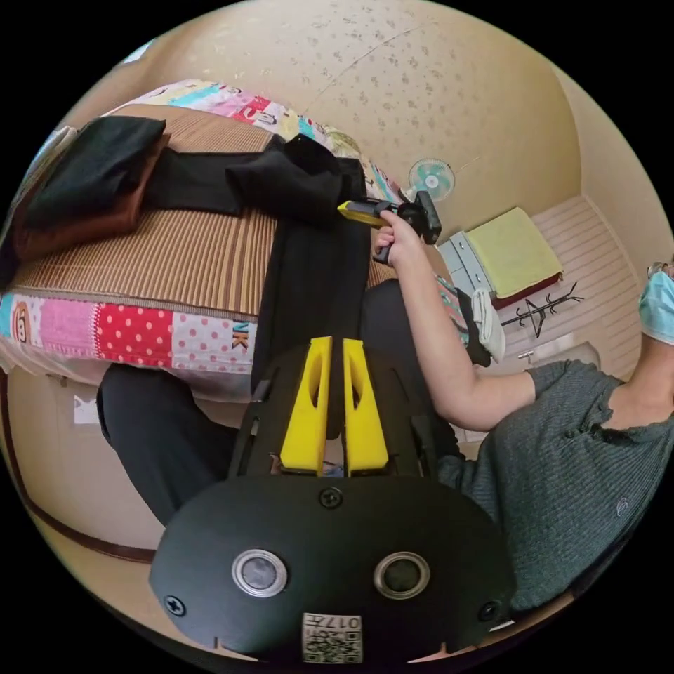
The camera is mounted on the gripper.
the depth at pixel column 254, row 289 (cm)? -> Maybe 27.1 centimetres.
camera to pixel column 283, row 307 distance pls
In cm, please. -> Somewhere near 29.0 centimetres.
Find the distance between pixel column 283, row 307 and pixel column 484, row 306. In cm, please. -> Roughly 93.4 centimetres in a straight line.
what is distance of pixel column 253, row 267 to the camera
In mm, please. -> That's 279 millimetres.
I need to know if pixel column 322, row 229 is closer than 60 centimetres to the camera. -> yes
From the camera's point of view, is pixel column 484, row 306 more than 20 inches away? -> yes
